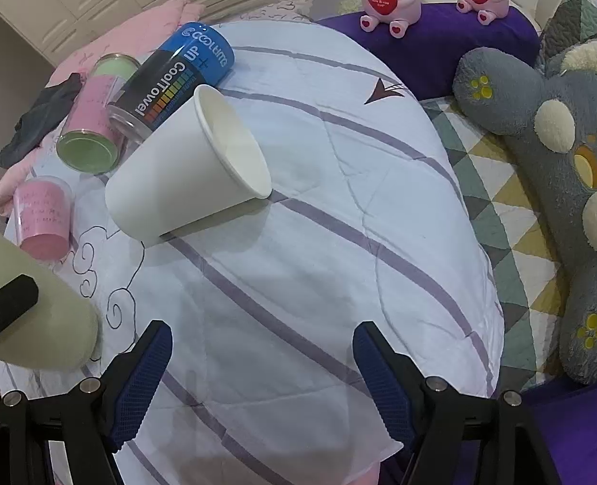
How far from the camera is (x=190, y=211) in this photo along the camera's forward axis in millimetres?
154

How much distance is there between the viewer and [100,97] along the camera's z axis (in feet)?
0.678

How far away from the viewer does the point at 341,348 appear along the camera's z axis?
134mm

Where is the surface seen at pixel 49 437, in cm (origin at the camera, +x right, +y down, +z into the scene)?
(-6.9, 5.7, 4.7)

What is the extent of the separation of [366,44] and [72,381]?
0.626m

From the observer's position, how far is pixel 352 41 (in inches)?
8.87

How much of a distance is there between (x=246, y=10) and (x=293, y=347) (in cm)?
195.4

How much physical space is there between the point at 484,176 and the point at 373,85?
0.421 metres

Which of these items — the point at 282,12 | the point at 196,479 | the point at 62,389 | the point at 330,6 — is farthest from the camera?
the point at 282,12

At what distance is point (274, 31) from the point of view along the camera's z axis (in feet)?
0.822

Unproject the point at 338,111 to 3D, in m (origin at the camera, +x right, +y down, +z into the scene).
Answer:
(0.029, -0.089, 0.188)

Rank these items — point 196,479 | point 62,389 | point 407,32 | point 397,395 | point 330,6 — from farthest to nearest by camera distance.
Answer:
point 330,6 > point 407,32 > point 62,389 > point 196,479 > point 397,395

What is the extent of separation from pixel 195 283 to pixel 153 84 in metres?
0.153

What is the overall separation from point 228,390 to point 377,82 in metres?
0.226

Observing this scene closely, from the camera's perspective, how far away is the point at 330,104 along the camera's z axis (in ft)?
0.632

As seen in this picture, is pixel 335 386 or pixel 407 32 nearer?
pixel 335 386

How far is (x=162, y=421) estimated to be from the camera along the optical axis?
0.138 m

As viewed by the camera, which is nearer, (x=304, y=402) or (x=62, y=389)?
(x=304, y=402)

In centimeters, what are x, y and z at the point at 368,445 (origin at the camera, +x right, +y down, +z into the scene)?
(3.8, 9.7, 11.6)

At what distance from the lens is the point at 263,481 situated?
117 mm

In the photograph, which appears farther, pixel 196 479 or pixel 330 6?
pixel 330 6

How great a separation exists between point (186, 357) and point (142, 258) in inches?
3.09

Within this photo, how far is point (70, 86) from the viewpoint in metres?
0.721
